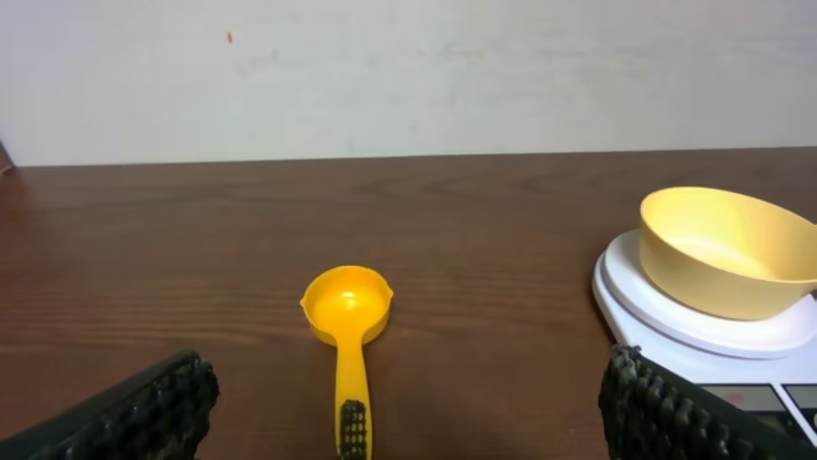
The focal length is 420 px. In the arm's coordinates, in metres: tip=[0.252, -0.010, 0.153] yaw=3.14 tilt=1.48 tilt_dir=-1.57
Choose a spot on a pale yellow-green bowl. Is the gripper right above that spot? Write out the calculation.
Pale yellow-green bowl: at (729, 249)
Where the gripper would land: below the picture
Offset right in the picture ≈ 0.250 m
Offset up in the picture ≈ 0.204 m
Picture right, in the arm's axes = (cos(yaw), sin(yaw)) = (cos(3.14), sin(3.14)) = (-1.000, 0.002)
Picture up, in the arm's axes = (-sin(yaw), cos(yaw)) = (-0.002, -1.000)
Move = offset right · picture right + offset up · picture up = 0.250 · (-1.000, 0.002) + 0.204 · (-0.002, -1.000) = (-0.250, -0.203) m
Goal = tip + move = (0.252, -0.010) + (-0.250, -0.203) = (0.002, -0.213) m
Distance to move = √((-0.250)² + (-0.203)²) = 0.322 m
Lined up (within 0.02 m)? 0.322 ≥ 0.02, so no
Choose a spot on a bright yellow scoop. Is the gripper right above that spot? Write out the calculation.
Bright yellow scoop: at (346, 320)
Where the gripper would land: below the picture
Offset right in the picture ≈ -0.051 m
Offset up in the picture ≈ 0.171 m
Picture right, in the arm's axes = (cos(yaw), sin(yaw)) = (cos(3.14), sin(3.14)) = (-1.000, 0.002)
Picture up, in the arm's axes = (-sin(yaw), cos(yaw)) = (-0.002, -1.000)
Move = offset right · picture right + offset up · picture up = -0.051 · (-1.000, 0.002) + 0.171 · (-0.002, -1.000) = (0.051, -0.171) m
Goal = tip + move = (0.252, -0.010) + (0.051, -0.171) = (0.303, -0.181) m
Distance to move = √(0.051² + (-0.171)²) = 0.178 m
Lined up (within 0.02 m)? 0.178 ≥ 0.02, so no
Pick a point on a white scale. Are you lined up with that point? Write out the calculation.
White scale: at (638, 302)
Where the gripper would land: below the picture
Offset right in the picture ≈ 0.162 m
Offset up in the picture ≈ 0.160 m
Picture right, in the arm's axes = (cos(yaw), sin(yaw)) = (cos(3.14), sin(3.14)) = (-1.000, 0.002)
Picture up, in the arm's axes = (-sin(yaw), cos(yaw)) = (-0.002, -1.000)
Move = offset right · picture right + offset up · picture up = 0.162 · (-1.000, 0.002) + 0.160 · (-0.002, -1.000) = (-0.162, -0.160) m
Goal = tip + move = (0.252, -0.010) + (-0.162, -0.160) = (0.090, -0.170) m
Distance to move = √((-0.162)² + (-0.160)²) = 0.228 m
Lined up (within 0.02 m)? 0.228 ≥ 0.02, so no
